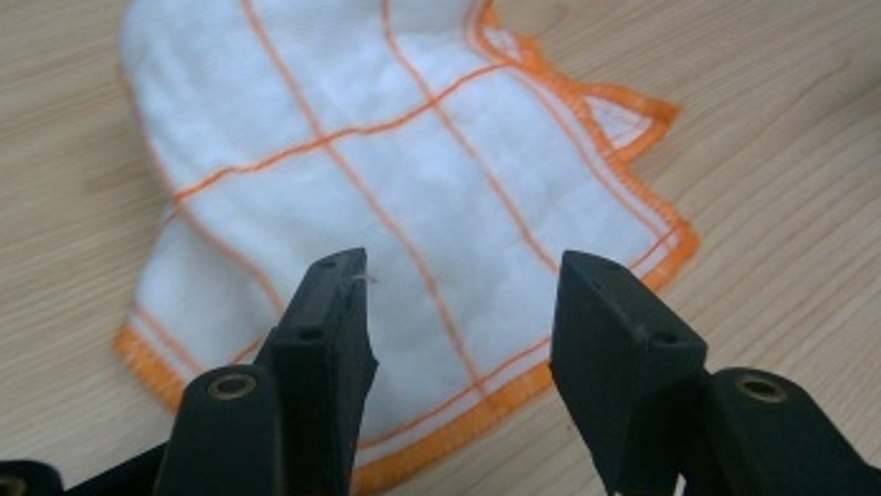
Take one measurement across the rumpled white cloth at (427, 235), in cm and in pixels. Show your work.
Real size ~ 16.6 cm
Endpoints: (160, 235), (692, 235)
Size in pixels = 692 - 160 = 532 px
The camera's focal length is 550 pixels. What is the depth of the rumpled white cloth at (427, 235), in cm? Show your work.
Distance = focal length * real size / size in pixels = 550 * 16.6 / 532 = 17.2 cm
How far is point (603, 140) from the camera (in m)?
0.19
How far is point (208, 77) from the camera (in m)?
0.15
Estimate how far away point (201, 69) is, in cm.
15.1
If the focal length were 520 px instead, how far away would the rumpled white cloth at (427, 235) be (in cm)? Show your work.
Distance = focal length * real size / size in pixels = 520 * 16.6 / 532 = 16.2 cm
